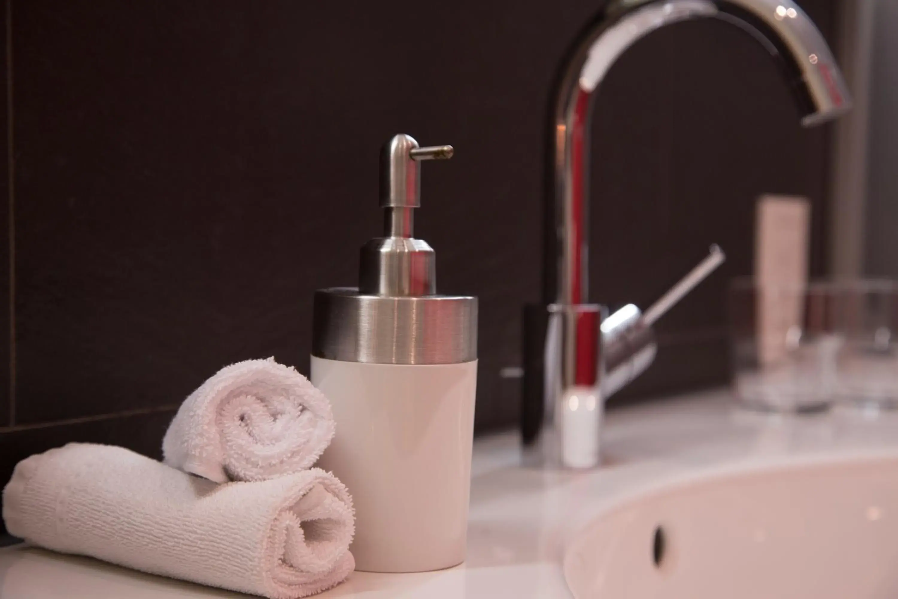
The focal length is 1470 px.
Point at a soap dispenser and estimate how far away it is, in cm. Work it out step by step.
Position in the image: (401, 386)
Edge pixels: (391, 142), (409, 569)
Size in the image = √((409 - 391)² + (569 - 142)²) = 427 px
Physical size ≈ 18.4 cm
Distance = focal length · physical size / size in the image = 1470 · 18.4 / 427 = 63.3 cm
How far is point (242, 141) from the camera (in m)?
0.785
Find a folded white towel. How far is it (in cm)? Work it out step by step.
Position in the image: (250, 425)
Edge pixels: (162, 443), (330, 407)
Size in the image = √((330 - 162)² + (443 - 407)²) = 172 px
Physical size ≈ 7.1 cm
Distance = focal length · physical size / size in the image = 1470 · 7.1 / 172 = 60.7 cm
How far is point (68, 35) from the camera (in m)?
0.700
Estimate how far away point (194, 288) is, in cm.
76.6
